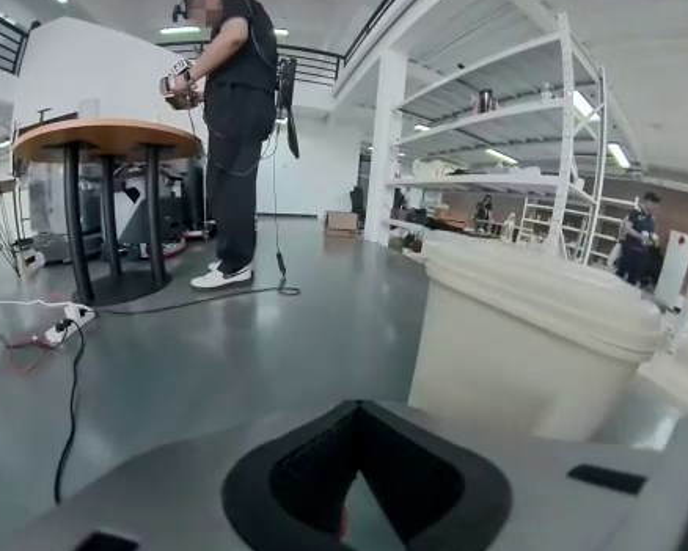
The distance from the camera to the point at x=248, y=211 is 105.1 cm.
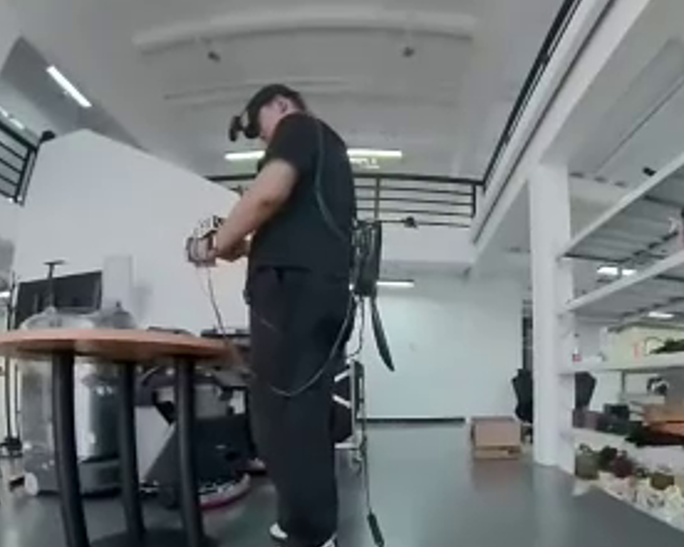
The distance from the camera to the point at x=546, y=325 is 233.6 cm.
